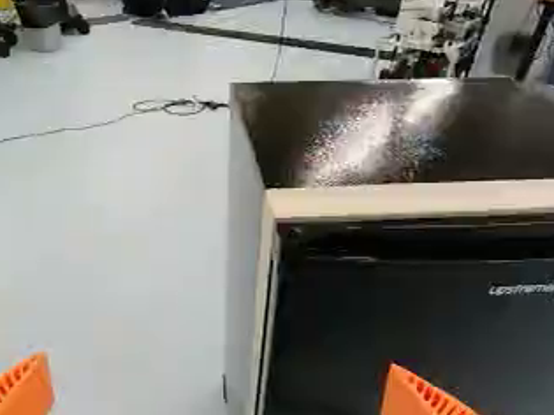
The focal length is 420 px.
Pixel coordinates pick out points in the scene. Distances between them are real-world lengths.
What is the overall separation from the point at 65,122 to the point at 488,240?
2.75 meters

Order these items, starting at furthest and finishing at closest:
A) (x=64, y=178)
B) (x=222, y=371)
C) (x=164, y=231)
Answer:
(x=64, y=178)
(x=164, y=231)
(x=222, y=371)

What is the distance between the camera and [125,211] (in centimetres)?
181.3

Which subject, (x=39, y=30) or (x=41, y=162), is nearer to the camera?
(x=41, y=162)

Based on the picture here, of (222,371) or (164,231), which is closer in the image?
(222,371)

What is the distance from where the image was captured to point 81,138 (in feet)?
8.02

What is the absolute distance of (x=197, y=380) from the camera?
110.4 centimetres

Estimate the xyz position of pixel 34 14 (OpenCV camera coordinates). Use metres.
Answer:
(-2.141, -1.685, 3.766)

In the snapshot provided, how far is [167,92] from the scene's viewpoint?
3.24 meters

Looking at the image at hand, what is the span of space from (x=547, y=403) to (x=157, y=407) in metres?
0.85

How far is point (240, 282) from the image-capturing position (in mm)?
630

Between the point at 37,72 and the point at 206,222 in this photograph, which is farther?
the point at 37,72

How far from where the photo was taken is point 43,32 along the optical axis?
3845 mm

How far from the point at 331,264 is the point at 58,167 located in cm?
212.3

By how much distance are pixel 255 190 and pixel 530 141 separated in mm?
337

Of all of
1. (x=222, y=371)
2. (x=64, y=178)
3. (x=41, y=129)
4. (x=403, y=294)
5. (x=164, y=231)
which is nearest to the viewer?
(x=403, y=294)

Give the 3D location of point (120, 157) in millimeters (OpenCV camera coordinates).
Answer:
(-849, -267, 2267)

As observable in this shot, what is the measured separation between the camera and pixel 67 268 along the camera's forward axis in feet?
4.80

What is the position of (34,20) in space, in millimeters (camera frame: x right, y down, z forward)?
(-2157, -1652, 3789)

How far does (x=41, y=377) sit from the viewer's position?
148 mm

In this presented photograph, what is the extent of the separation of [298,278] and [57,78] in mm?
3667

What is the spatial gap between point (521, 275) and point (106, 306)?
4.033 ft

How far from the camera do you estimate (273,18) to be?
5.91m
